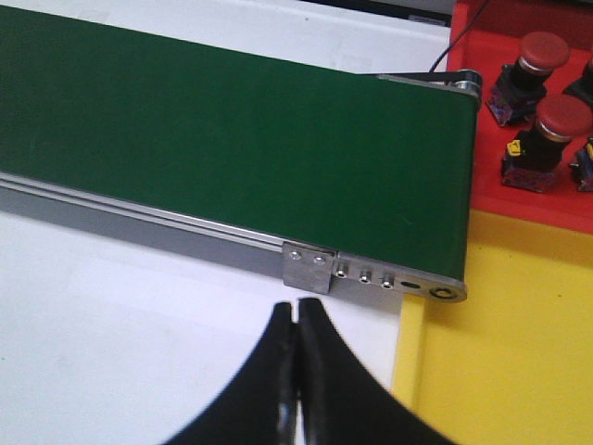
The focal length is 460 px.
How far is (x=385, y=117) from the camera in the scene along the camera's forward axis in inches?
13.04

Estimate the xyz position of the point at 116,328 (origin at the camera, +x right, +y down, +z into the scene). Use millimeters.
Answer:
(-125, 83, 325)

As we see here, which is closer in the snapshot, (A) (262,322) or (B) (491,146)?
(A) (262,322)

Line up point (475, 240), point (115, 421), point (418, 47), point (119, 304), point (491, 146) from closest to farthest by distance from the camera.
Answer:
point (115, 421) → point (119, 304) → point (475, 240) → point (491, 146) → point (418, 47)

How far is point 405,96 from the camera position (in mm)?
341

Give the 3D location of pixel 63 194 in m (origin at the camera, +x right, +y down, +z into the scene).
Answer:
(-0.151, -0.012, 0.302)

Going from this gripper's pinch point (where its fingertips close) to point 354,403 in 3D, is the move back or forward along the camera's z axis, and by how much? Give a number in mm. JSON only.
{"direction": "back", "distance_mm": 47}

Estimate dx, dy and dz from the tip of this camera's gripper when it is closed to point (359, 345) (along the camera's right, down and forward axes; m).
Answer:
(0.044, 0.062, 0.204)

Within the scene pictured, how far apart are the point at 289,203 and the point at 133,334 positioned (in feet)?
0.478

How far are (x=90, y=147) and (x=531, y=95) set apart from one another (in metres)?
0.350

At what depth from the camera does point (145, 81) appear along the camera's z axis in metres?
0.345

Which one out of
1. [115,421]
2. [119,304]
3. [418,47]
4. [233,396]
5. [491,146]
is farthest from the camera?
[418,47]

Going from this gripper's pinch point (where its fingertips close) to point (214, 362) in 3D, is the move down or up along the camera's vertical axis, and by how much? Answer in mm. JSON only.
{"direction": "down", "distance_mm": 71}

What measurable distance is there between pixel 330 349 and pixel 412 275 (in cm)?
19.6

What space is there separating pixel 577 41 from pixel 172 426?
0.505m

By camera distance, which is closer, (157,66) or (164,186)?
(164,186)

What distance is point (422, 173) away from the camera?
307 millimetres

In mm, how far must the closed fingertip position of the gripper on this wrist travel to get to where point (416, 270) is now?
171

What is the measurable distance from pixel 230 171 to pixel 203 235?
0.046 m

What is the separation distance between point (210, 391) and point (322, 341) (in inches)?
9.51

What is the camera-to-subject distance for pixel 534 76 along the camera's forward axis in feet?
1.211

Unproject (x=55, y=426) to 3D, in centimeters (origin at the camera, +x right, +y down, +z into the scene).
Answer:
(-15.2, 13.7, 29.4)

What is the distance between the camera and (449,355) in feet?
1.034

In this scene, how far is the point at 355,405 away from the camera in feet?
0.229

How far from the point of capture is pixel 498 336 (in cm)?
32.1

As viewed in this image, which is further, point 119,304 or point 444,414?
point 119,304

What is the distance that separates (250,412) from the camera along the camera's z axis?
0.226ft
